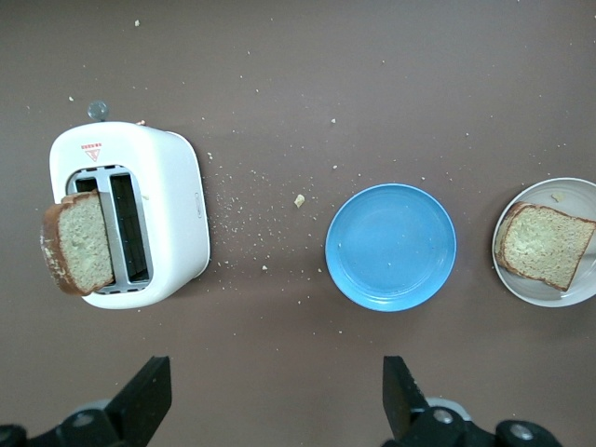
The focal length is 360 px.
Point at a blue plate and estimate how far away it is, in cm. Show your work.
Location: (389, 246)
Endpoints: (328, 268), (453, 226)
Apparent size = sqrt((453 - 328)**2 + (268 - 226)**2) = 132 px
True size ~ 19.7 cm
Distance = focal length * true size / apparent size = 360 * 19.7 / 132 = 53.7 cm
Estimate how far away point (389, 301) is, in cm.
56.8
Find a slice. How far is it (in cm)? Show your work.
Location: (75, 247)
Endpoints: (65, 196), (85, 295)
Apparent size = sqrt((85 - 65)**2 + (295 - 196)**2) = 101 px
True size ~ 10.5 cm
Distance = focal length * true size / apparent size = 360 * 10.5 / 101 = 37.4 cm
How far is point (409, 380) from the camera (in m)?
0.126
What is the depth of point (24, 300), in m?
0.606
